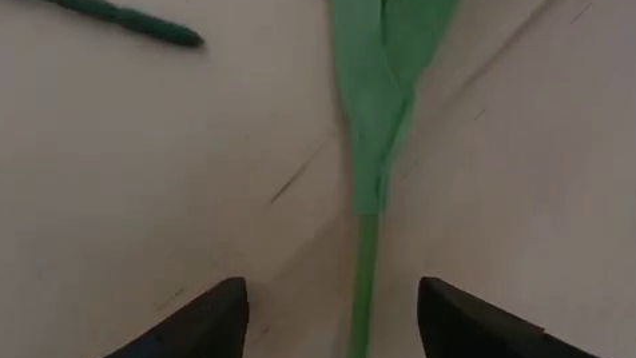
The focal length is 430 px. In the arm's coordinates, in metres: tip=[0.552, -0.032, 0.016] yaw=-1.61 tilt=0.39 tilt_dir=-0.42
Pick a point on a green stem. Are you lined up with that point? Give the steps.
Green stem: pixel (362, 302)
Going straight down, the gripper lands at: (333, 299)
Error right in the image: about 0.007 m
Error up in the image: about -0.001 m
Image right, in the arm's axes = (cos(yaw), sin(yaw)) = (cos(-1.61), sin(-1.61)) = (-0.039, -0.999)
Image up, in the arm's axes = (-sin(yaw), cos(yaw)) = (0.999, -0.039)
Move = error right * image right + error up * image up = 0.007 * (-0.039, -0.999) + (-0.001) * (0.999, -0.039) = (-0.001, -0.007) m
Target = tip + move = (0.552, -0.032) + (-0.001, -0.007) = (0.551, -0.039) m
Distance to move = sqrt((-0.001)^2 + (-0.007)^2) = 0.007 m
Lined up (within 0.02 m)? 0.007 < 0.02, so yes
